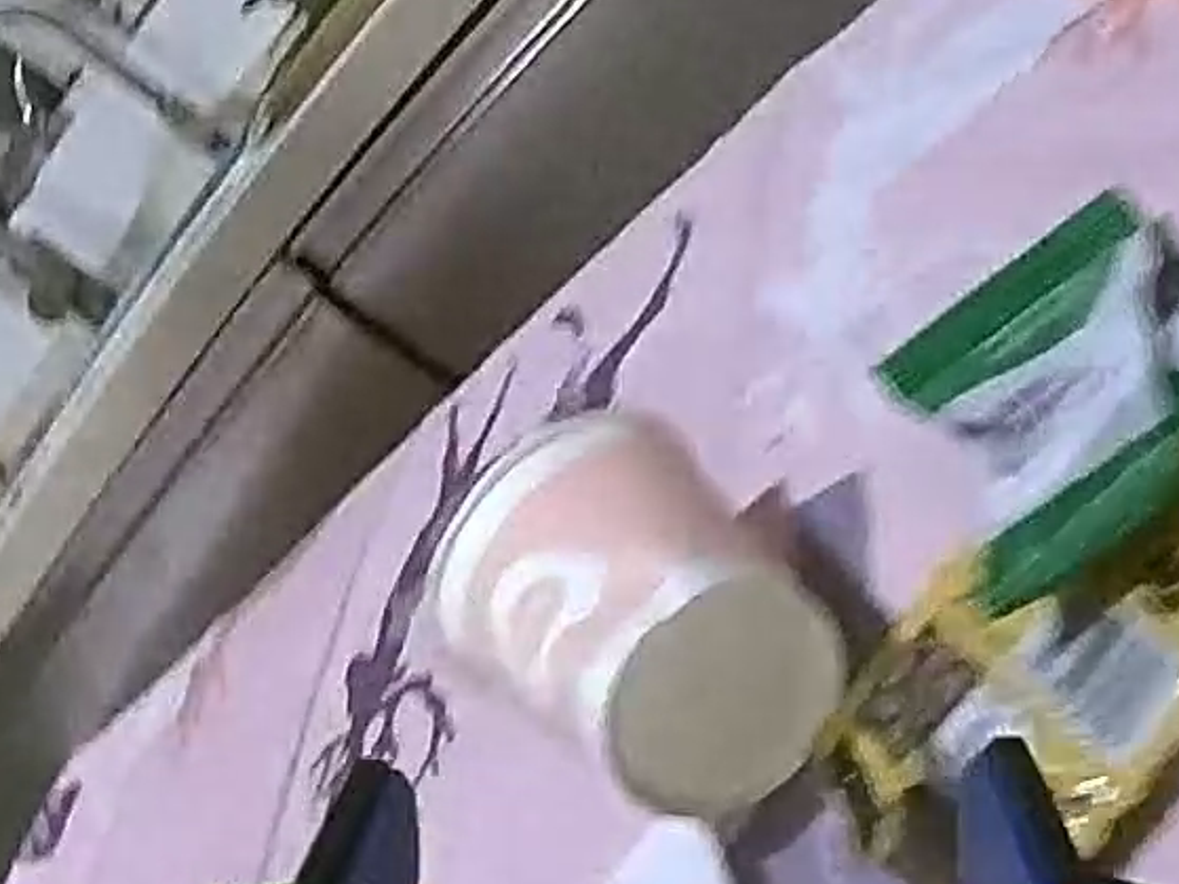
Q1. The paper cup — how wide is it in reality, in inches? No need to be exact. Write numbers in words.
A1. Two inches

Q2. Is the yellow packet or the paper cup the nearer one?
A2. The yellow packet

